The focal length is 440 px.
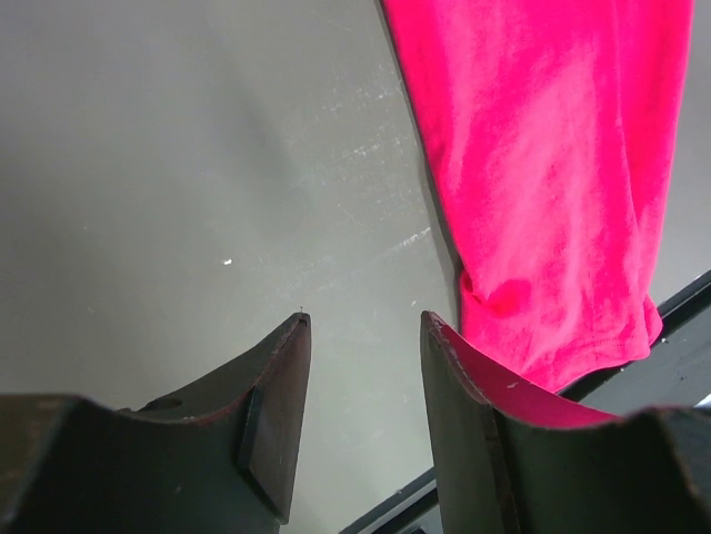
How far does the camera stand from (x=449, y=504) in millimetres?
99

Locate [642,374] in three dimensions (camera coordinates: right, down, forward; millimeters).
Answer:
(267, 101, 407)

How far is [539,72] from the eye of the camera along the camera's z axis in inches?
9.69

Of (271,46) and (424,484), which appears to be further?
(424,484)

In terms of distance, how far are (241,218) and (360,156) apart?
0.236ft

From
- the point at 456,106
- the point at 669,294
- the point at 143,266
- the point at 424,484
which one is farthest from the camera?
the point at 669,294

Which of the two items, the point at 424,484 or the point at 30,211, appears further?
the point at 424,484

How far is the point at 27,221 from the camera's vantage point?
0.19 m

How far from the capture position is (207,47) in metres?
0.19

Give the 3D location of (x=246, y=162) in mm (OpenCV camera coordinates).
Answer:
(-57, -52, 215)

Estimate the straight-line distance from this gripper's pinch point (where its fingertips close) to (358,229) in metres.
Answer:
0.11

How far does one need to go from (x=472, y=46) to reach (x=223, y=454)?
0.770ft

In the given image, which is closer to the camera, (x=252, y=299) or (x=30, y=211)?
(x=30, y=211)

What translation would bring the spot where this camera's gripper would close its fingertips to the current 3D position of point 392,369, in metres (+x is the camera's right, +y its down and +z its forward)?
(0.020, 0.050, 0.144)

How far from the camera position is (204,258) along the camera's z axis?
22.2 centimetres

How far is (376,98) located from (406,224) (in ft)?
0.24

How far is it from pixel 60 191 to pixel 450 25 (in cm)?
20.3

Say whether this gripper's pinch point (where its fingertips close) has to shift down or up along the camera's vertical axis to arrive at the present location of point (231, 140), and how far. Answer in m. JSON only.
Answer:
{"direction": "up", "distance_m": 0.081}

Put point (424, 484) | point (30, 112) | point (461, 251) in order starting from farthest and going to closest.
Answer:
1. point (424, 484)
2. point (461, 251)
3. point (30, 112)

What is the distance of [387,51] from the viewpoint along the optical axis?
0.22 metres

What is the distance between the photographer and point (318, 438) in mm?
288

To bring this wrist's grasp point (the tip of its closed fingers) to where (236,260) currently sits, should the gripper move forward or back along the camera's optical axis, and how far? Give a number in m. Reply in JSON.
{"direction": "forward", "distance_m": 0.080}

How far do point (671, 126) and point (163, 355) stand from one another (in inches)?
13.57

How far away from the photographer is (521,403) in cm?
7.4

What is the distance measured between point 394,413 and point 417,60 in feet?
0.74

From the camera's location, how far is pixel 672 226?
36.0 centimetres

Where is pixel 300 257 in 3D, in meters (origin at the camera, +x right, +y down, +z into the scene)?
(-0.034, -0.006, 0.242)
